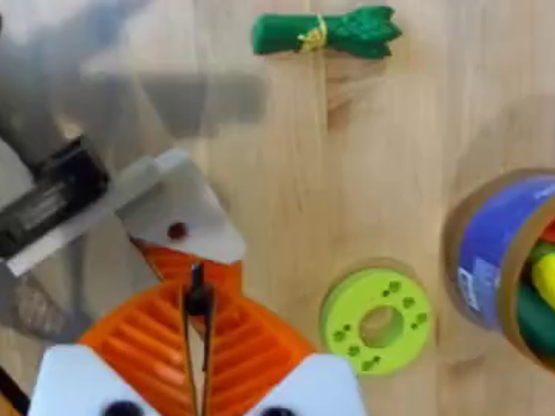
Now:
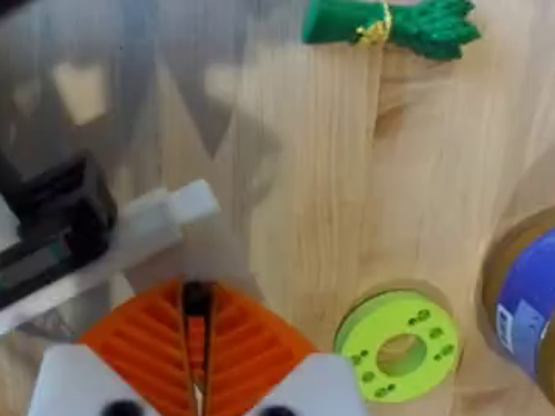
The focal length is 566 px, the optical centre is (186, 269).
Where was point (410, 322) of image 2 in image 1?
[384, 294]
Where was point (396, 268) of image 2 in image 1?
[364, 247]
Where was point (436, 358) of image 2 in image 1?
[413, 326]
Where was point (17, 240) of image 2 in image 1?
[31, 187]
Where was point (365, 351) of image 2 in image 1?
[347, 326]
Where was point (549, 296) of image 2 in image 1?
[497, 249]
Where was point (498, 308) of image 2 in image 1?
[459, 271]
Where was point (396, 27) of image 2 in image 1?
[331, 33]
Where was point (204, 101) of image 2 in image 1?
[176, 112]
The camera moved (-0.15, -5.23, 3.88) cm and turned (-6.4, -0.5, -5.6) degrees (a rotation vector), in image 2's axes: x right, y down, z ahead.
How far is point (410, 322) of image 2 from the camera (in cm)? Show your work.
In image 1: (384, 294)
Lens distortion: small
Without the rotation = (384, 294) rotated by (6.4, 0.5, 5.6) degrees = (389, 250)
Shift in y = 250 - 322 = -72 px
Pixels from centre = 250 - 269 = -19 px
Depth = (focal length × move down - pixels from centre × move ahead) / shift = (566 × (-5.23) - (-19) × 3.88) / (-72) = (-2960.18 - (-73.72)) / (-72) = -2886.46 / (-72) = 40.1 cm
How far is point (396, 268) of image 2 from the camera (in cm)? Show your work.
In image 1: (364, 247)
Lens distortion: small
Without the rotation = (364, 247) rotated by (6.4, 0.5, 5.6) degrees = (375, 201)
Shift in y = 201 - 268 = -67 px
Pixels from centre = 201 - 269 = -68 px
Depth = (focal length × move down - pixels from centre × move ahead) / shift = (566 × (-5.23) - (-68) × 3.88) / (-67) = (-2960.18 - (-263.84)) / (-67) = -2696.34 / (-67) = 40.2 cm
